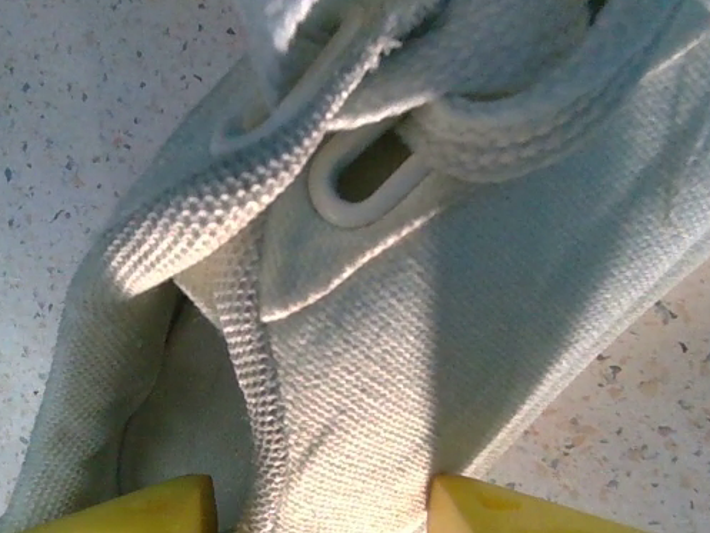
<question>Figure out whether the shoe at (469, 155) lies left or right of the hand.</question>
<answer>right</answer>
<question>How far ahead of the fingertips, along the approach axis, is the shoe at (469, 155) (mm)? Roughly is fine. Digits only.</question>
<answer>11</answer>
